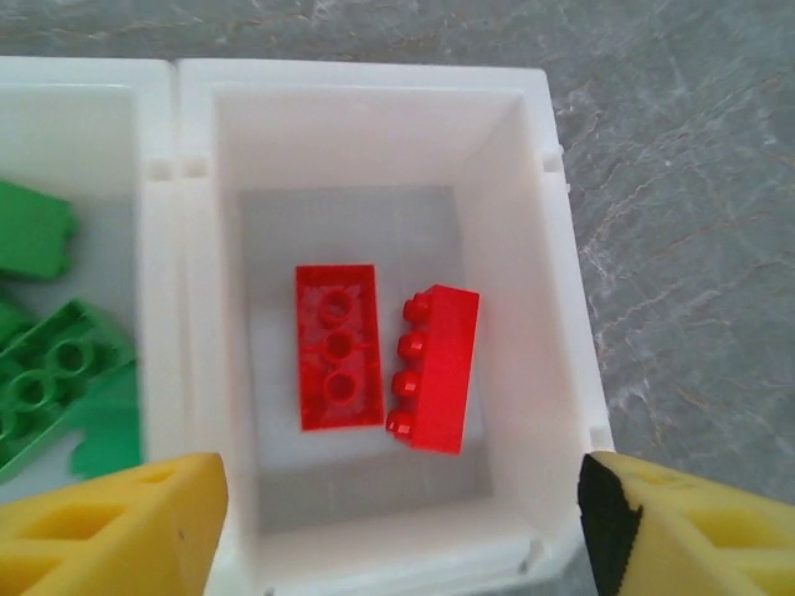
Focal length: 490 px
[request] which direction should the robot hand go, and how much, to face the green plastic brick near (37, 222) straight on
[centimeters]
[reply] 13.4 centimetres to the left, 1.9 centimetres up.
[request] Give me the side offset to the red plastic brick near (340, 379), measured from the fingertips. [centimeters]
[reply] 2.2 centimetres to the left.
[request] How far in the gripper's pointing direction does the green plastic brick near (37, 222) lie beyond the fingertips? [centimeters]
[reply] 10.2 centimetres.
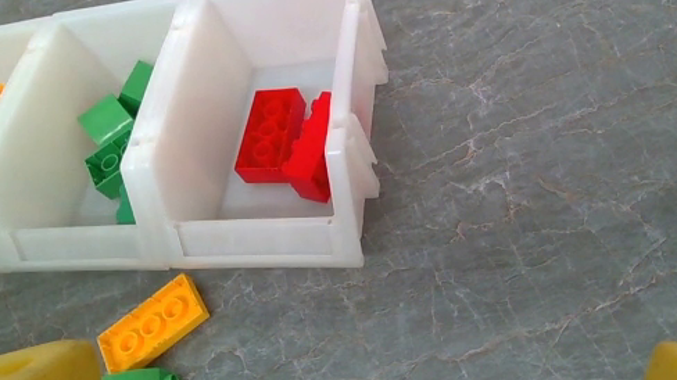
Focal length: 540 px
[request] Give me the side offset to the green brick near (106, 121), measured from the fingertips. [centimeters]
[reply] 19.5 centimetres to the left.
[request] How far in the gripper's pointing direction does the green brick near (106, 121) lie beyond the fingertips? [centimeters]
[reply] 30.1 centimetres.
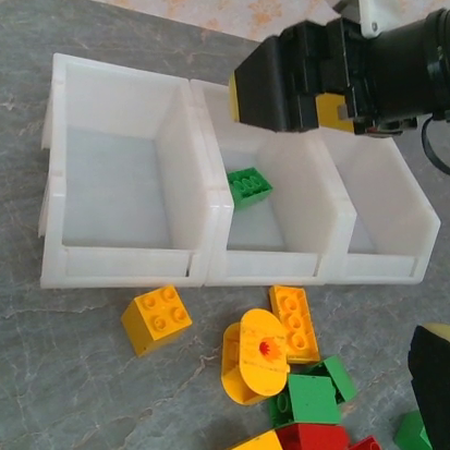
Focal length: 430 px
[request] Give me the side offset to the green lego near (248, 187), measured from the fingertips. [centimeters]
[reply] 4.9 centimetres to the right.
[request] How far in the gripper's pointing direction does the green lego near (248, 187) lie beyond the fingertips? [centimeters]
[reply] 30.6 centimetres.
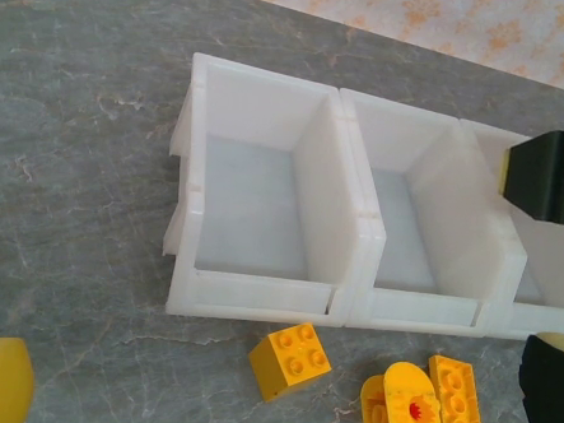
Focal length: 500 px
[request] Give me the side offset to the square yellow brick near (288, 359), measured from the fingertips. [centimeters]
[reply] 1.0 centimetres to the right.
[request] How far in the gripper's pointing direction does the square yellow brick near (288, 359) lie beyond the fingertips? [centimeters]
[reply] 14.9 centimetres.
